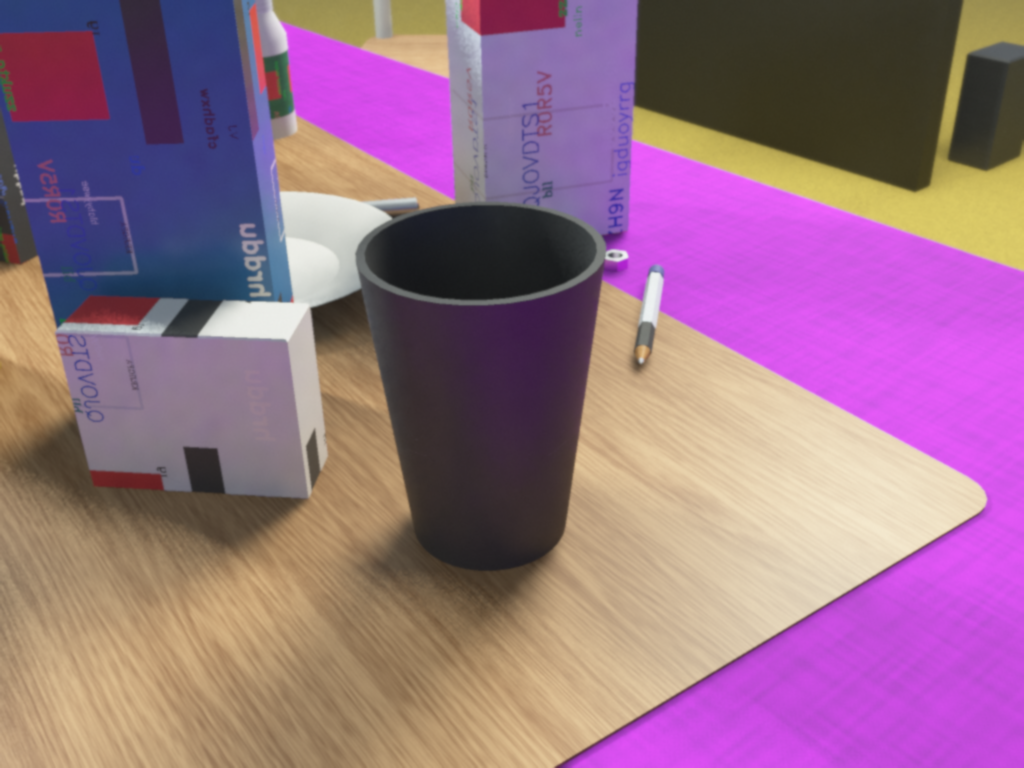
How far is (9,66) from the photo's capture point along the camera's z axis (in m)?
0.40

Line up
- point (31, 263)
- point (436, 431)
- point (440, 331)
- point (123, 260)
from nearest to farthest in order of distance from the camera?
point (440, 331) → point (436, 431) → point (123, 260) → point (31, 263)

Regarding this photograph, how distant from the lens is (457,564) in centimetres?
40.3

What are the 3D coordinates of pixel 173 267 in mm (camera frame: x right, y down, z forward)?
(-131, -45, 440)

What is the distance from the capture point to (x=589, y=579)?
0.40m

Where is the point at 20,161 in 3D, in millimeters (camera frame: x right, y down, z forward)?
(-180, -82, 416)

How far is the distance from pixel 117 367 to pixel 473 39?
0.888 feet

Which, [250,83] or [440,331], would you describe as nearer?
[440,331]

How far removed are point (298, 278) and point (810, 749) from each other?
0.37 m

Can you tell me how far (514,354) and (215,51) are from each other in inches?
6.25

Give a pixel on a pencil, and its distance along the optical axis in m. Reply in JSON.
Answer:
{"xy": [649, 313], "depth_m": 0.552}

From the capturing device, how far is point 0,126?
60.0 centimetres

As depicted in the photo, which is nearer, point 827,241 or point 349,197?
point 827,241

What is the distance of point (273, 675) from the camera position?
360mm

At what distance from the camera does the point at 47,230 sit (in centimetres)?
43.0

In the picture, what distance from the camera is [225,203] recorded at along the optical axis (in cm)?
42.7

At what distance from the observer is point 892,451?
0.46 metres

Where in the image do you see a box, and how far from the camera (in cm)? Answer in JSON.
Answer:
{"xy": [196, 394], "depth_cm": 42.0}

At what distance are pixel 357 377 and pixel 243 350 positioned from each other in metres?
0.12
